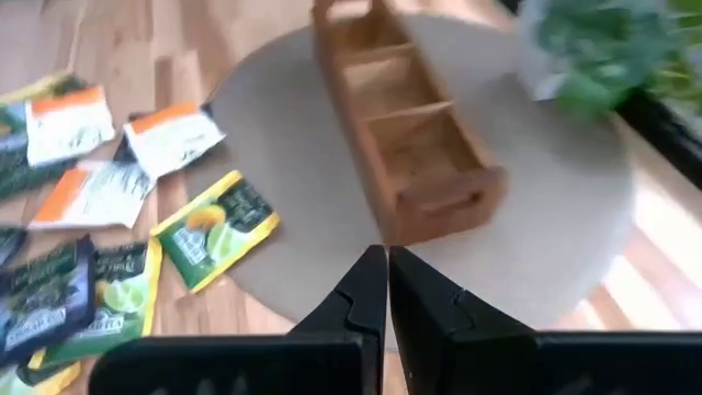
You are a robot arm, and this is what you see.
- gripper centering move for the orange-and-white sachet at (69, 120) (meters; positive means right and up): [-0.27, 0.01]
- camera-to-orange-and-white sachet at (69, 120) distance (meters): 0.31
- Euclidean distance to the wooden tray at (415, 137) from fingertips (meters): 0.19
